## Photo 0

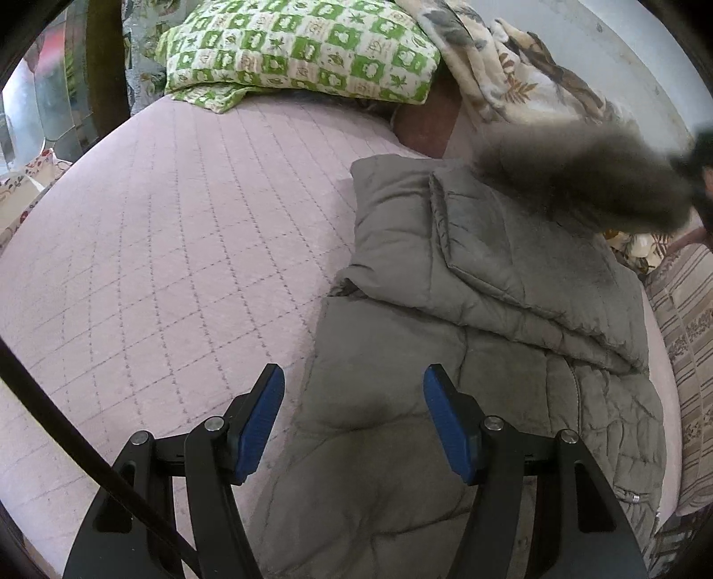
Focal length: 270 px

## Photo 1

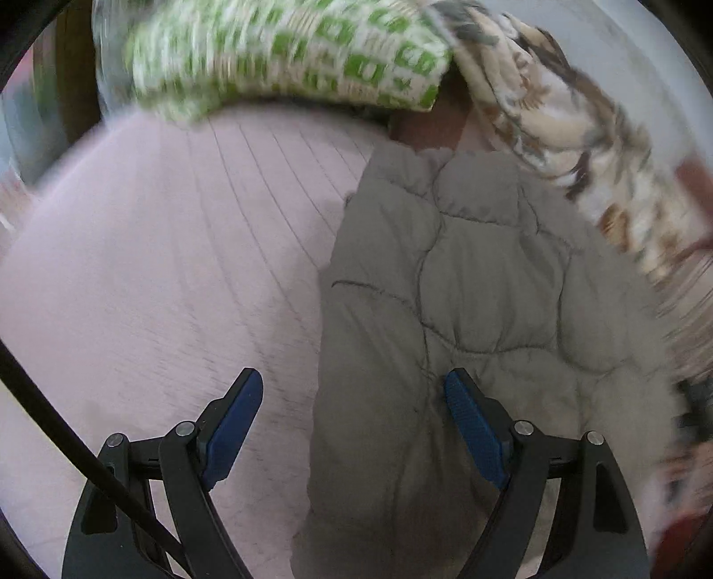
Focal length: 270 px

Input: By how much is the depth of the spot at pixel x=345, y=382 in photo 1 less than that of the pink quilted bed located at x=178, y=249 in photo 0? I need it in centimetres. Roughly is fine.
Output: 10 centimetres
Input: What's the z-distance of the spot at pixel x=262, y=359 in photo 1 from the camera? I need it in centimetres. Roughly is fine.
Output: about 18 centimetres
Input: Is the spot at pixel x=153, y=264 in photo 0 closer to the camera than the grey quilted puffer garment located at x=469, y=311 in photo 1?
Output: no
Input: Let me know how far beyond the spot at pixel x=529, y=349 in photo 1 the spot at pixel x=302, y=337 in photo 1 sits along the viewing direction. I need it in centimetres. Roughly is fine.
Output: about 8 centimetres
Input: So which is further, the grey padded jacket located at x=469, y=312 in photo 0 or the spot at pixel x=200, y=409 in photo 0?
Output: the grey padded jacket located at x=469, y=312 in photo 0
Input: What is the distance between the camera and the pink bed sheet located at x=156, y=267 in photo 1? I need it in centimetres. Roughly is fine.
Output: about 19 centimetres
